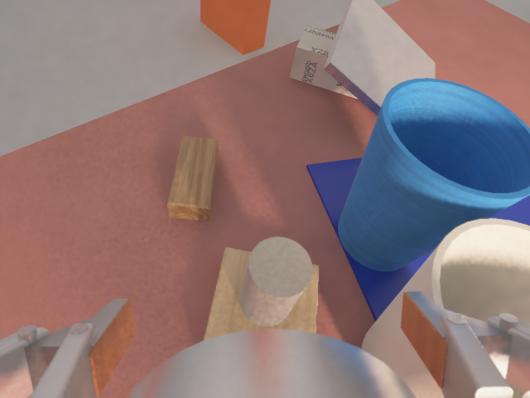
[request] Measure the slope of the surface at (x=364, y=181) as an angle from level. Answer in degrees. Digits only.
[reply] 83
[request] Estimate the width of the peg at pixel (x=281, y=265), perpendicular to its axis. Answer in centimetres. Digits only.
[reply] 3.1
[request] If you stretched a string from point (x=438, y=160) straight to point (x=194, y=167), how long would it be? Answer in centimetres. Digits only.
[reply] 16.6
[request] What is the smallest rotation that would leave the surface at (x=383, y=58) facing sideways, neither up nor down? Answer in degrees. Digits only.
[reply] 65
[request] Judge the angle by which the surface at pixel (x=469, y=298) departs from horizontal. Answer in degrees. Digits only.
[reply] 83
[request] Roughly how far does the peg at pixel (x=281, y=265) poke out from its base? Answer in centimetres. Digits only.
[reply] 4.9
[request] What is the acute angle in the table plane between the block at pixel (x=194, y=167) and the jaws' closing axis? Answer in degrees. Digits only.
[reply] 88
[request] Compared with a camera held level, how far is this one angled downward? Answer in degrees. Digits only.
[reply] 54
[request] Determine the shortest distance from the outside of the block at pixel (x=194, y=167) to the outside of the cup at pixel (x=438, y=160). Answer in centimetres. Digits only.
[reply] 9.2
